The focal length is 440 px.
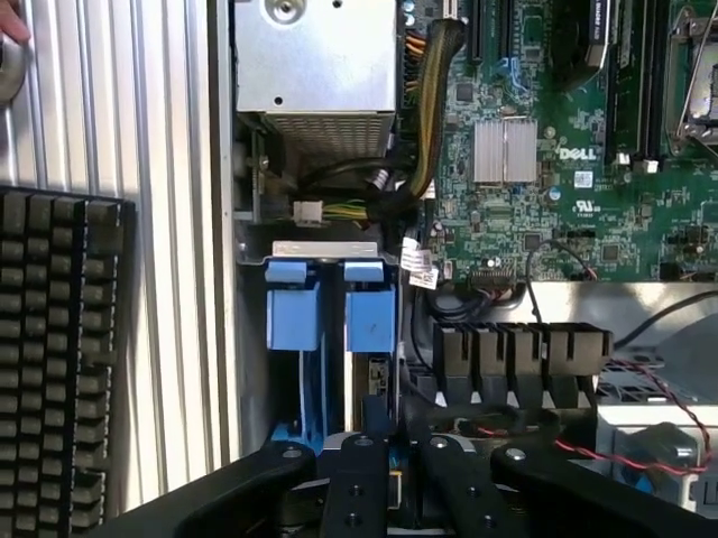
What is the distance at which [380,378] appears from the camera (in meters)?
0.199

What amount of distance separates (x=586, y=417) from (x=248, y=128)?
0.239 m

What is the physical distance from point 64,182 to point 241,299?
259 mm

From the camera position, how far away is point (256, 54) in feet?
0.562

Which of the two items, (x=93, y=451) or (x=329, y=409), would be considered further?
(x=93, y=451)

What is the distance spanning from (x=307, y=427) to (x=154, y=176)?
0.781ft

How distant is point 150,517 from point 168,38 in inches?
14.14

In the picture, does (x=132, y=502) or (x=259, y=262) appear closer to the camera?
(x=259, y=262)

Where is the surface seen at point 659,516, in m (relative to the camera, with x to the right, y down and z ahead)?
(0.052, 0.042, 0.075)

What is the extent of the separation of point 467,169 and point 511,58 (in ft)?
0.258

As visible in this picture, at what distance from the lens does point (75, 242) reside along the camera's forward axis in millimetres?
315

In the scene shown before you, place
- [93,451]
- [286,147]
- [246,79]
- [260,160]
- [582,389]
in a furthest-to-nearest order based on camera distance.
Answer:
1. [93,451]
2. [582,389]
3. [286,147]
4. [260,160]
5. [246,79]

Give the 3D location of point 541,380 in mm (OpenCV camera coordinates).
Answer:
(107, 62, 257)

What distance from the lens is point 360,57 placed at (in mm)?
171

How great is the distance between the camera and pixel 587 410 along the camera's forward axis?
252 mm

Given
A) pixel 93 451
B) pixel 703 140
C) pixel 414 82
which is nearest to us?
pixel 414 82

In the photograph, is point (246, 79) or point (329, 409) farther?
point (329, 409)

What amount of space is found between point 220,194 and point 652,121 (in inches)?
11.82

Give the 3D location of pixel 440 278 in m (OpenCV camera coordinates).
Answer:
(0.060, 0.003, 0.326)

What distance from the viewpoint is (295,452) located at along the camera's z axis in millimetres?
102

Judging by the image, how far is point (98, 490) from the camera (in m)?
0.339

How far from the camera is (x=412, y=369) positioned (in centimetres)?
30.7

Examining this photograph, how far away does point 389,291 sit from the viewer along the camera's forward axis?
0.190 metres
